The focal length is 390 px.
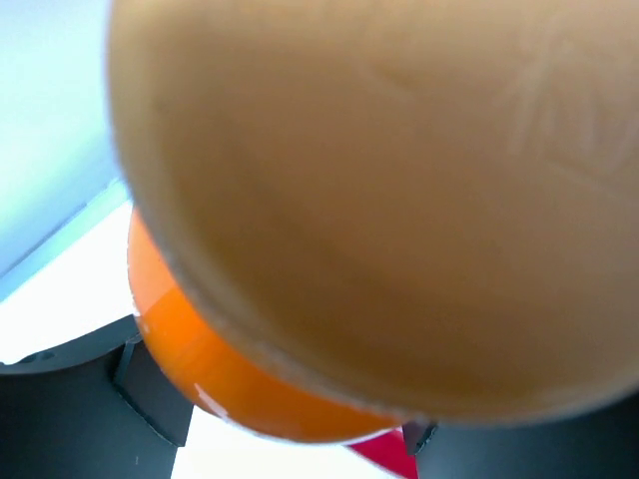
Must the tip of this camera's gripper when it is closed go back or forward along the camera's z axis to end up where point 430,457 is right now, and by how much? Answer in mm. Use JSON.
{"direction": "back", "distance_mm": 102}

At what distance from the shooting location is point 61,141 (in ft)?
1.063

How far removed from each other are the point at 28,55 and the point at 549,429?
1.132 feet

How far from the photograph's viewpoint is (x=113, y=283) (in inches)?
13.96

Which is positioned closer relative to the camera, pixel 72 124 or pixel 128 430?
pixel 128 430

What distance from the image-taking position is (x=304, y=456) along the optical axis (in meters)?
0.318

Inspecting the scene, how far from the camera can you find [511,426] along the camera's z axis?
3.0 centimetres

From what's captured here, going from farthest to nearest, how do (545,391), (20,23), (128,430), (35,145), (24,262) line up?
(24,262) → (35,145) → (20,23) → (128,430) → (545,391)

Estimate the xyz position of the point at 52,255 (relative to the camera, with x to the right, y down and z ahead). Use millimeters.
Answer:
(-241, 12, 360)

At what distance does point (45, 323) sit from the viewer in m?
0.343

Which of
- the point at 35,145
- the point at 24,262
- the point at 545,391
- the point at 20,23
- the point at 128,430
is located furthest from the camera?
the point at 24,262

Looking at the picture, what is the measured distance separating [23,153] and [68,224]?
0.079m

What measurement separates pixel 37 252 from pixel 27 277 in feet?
0.078

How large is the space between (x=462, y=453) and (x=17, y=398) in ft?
0.147

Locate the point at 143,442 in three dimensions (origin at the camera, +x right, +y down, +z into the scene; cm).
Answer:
(-2.8, 3.3, 6.5)

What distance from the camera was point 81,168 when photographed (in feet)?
1.162

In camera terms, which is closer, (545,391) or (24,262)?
(545,391)

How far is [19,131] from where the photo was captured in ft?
0.970

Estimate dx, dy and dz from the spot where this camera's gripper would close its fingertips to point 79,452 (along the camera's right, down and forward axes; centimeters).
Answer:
(-2.5, 1.0, -9.9)

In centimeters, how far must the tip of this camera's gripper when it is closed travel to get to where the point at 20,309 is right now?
32.4

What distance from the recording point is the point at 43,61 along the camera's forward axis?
0.272 metres

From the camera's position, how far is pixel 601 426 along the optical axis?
1.19 inches

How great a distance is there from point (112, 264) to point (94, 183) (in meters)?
0.082

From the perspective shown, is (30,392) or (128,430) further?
(128,430)

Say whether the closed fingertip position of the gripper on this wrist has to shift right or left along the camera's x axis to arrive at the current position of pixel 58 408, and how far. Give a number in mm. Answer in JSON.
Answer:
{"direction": "left", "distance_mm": 25}

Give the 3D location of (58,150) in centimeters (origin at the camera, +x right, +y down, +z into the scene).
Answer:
(-21.4, -7.9, 32.8)

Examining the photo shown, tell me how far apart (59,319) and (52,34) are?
0.754ft
